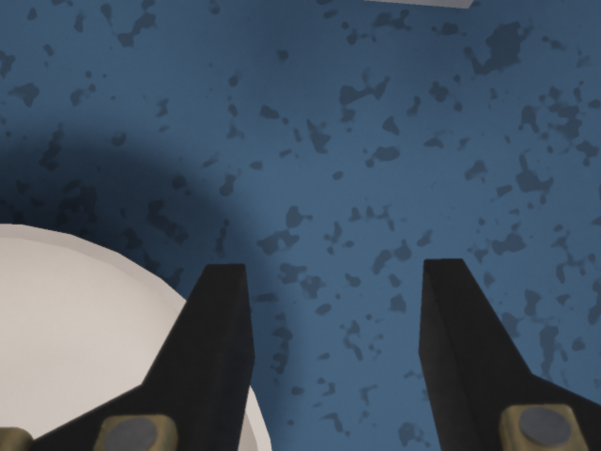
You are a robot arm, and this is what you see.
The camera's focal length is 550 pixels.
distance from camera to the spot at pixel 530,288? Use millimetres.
~149 mm.

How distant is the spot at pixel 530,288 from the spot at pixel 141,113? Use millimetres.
~118 mm.

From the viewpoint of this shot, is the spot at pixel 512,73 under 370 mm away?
Yes.

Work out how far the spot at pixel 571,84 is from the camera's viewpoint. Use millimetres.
~146 mm.

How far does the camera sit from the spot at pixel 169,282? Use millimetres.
~155 mm.

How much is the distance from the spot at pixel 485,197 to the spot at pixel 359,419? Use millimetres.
~71 mm.

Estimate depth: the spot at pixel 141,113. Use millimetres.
~153 mm.

